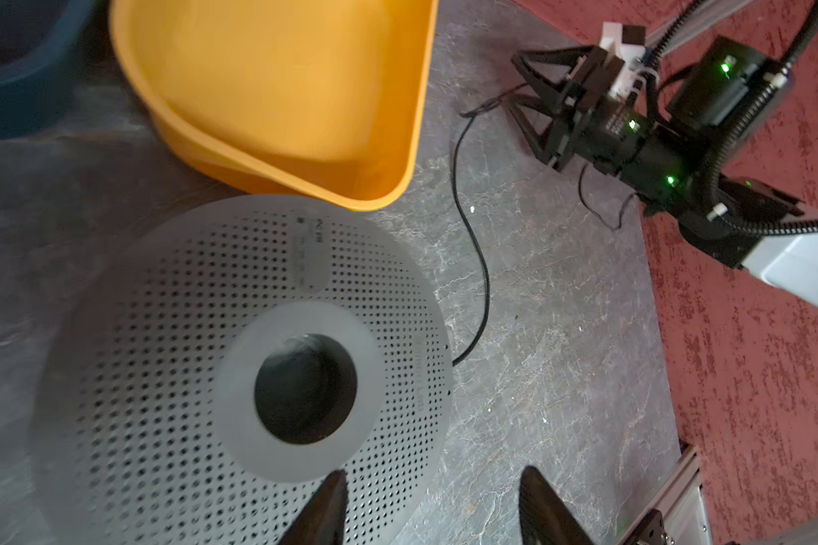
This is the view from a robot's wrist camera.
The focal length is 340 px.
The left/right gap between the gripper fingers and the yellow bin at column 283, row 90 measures 0.111m to the left.
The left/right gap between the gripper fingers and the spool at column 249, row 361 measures 0.089m to the left.
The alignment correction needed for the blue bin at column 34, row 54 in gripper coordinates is 0.156m to the left and 0.108m up.
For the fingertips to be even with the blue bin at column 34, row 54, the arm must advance 0.099m.
